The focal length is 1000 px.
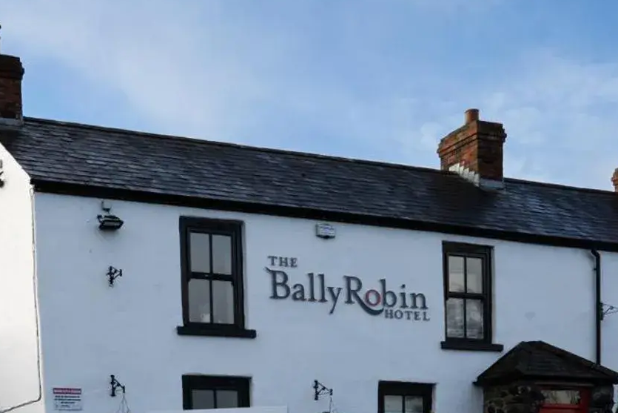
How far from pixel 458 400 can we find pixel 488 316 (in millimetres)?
1827

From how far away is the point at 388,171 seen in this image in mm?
22204

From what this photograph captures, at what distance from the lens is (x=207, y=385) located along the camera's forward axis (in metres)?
16.9

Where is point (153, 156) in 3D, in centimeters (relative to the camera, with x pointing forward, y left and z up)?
(1890, 295, 96)

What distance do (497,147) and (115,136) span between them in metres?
8.94

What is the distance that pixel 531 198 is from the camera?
23149mm

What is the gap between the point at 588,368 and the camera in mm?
19228

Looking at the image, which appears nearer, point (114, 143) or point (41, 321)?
point (41, 321)

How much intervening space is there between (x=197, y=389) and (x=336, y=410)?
266 centimetres

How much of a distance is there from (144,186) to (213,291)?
7.16 ft

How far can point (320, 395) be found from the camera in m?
17.7

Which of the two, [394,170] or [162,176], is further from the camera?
[394,170]

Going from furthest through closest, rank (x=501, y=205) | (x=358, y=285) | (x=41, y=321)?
1. (x=501, y=205)
2. (x=358, y=285)
3. (x=41, y=321)

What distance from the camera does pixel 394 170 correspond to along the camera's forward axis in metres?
22.3

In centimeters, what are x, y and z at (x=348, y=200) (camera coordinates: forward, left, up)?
(1954, -75, 10)

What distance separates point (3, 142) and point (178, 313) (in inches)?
171

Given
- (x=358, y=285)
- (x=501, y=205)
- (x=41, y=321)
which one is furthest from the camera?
(x=501, y=205)

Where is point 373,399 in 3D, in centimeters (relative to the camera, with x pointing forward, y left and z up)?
(1833, -118, -353)

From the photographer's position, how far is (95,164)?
17331 millimetres

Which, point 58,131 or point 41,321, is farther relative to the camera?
point 58,131

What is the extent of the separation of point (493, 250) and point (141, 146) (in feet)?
23.7

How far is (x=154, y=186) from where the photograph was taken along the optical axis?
17038 mm

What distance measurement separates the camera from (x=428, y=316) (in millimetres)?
19241
